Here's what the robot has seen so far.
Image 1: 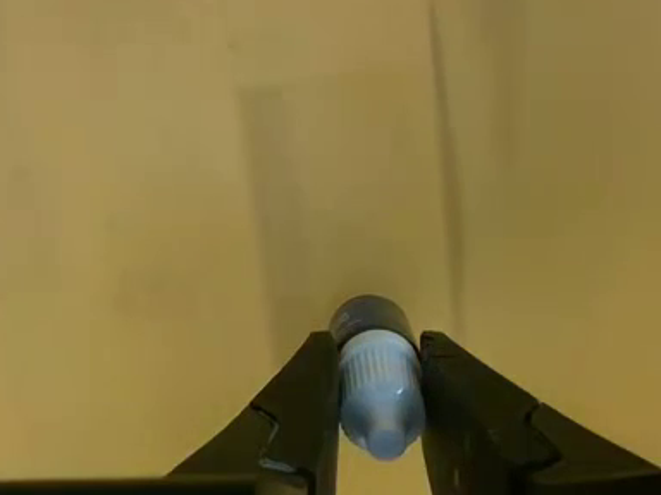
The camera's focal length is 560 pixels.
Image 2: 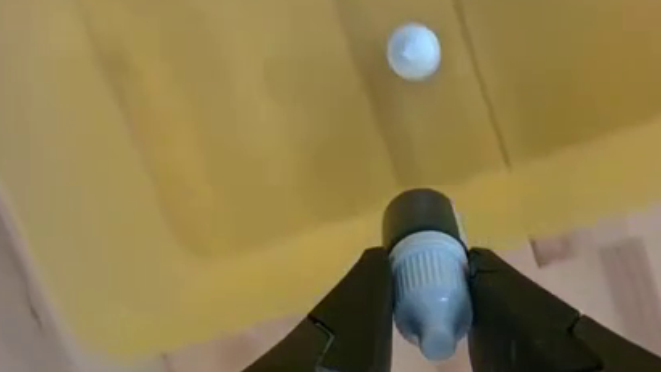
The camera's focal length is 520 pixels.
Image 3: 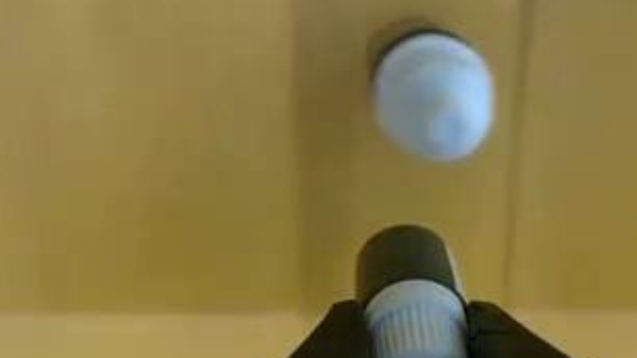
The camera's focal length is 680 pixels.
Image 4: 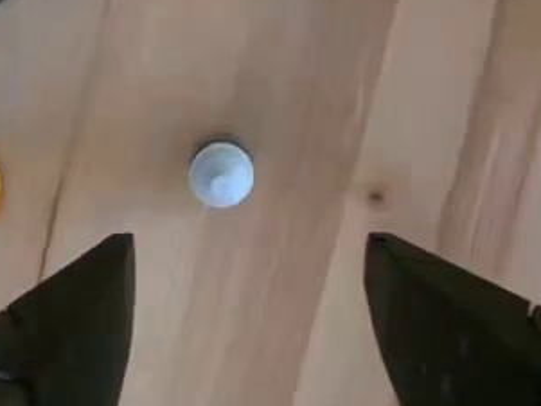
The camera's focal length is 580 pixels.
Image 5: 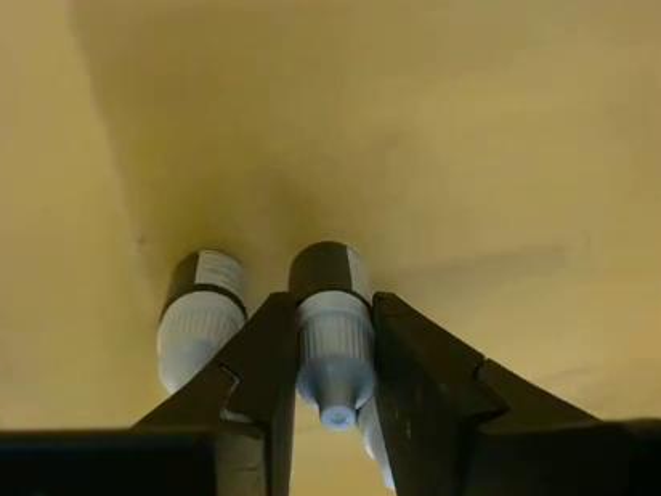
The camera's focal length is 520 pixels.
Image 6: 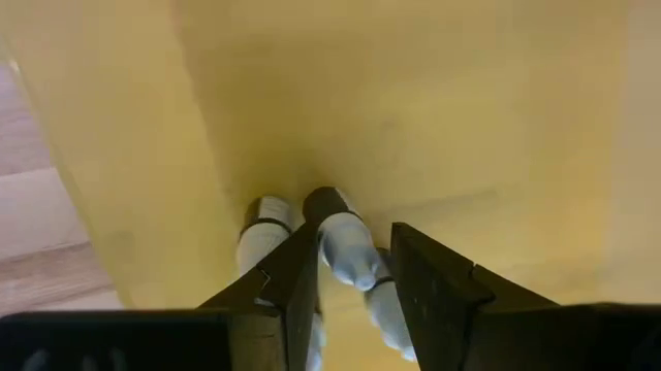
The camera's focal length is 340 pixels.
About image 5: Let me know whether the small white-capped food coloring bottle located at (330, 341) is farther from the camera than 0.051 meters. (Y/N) Y
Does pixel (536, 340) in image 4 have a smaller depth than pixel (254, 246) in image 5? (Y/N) Y
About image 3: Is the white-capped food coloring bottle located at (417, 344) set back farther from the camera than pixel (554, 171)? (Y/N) N
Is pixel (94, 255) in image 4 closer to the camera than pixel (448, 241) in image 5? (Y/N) Y
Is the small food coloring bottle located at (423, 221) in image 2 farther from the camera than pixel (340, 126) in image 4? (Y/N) N
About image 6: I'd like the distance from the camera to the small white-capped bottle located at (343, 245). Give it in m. ~0.103 meters
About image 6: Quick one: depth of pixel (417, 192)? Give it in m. ~0.141 meters
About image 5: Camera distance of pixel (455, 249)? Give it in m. ~0.143 meters
